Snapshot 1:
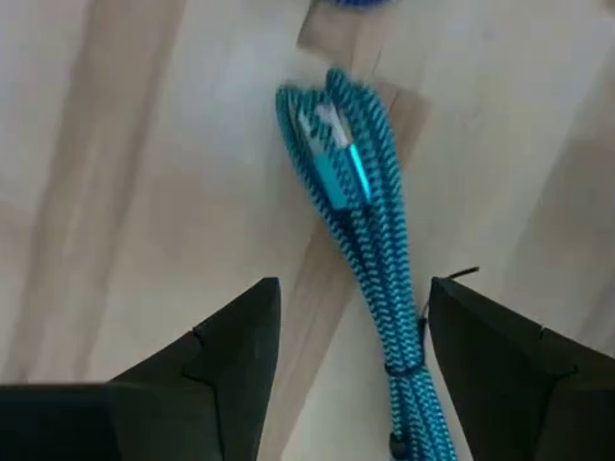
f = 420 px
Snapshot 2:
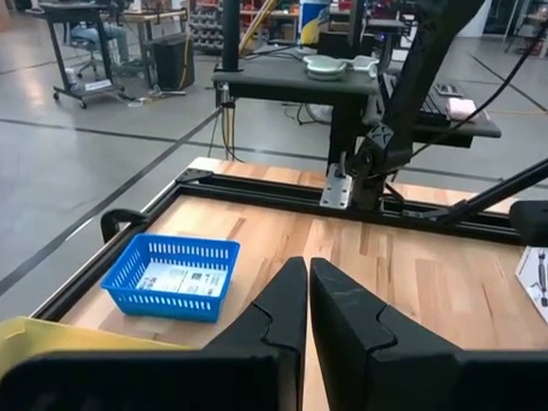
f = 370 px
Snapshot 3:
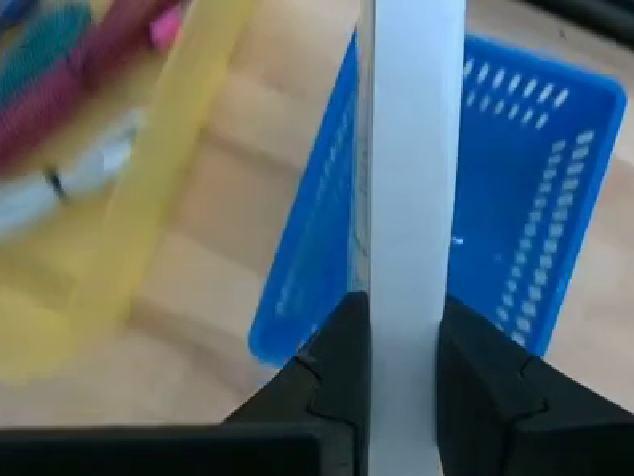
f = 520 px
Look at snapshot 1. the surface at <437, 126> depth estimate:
0.125 meters
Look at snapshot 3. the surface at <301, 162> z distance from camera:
0.272 meters
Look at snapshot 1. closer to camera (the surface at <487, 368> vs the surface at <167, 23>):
the surface at <487, 368>
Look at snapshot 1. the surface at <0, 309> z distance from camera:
0.137 meters
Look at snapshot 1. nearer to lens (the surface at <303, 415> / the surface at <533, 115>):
the surface at <533, 115>
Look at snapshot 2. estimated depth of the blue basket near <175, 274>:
0.529 meters
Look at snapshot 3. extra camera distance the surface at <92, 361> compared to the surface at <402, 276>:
0.195 meters
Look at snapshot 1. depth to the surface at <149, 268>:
0.134 meters
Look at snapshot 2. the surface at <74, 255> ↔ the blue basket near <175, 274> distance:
1.509 meters
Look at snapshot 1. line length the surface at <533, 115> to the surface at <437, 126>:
0.030 meters
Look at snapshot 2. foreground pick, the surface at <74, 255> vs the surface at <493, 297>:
the surface at <493, 297>
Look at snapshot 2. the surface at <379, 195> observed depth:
0.651 meters
